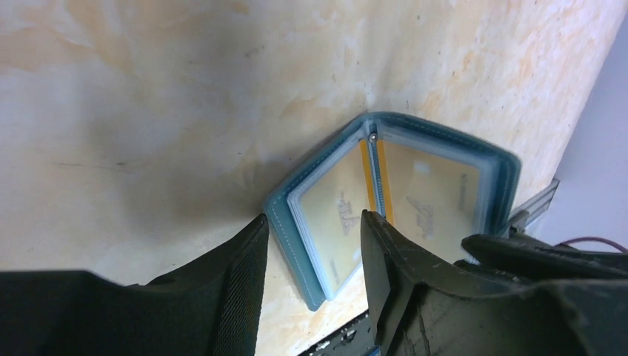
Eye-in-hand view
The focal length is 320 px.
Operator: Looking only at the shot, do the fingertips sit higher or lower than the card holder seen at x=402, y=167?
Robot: lower
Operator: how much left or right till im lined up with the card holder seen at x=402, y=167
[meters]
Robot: right by 0.047 m
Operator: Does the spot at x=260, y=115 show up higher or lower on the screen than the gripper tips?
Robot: higher
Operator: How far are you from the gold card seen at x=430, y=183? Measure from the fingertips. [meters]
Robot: 0.063 m
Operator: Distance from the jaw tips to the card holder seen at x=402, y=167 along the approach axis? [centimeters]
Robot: 3.9 cm
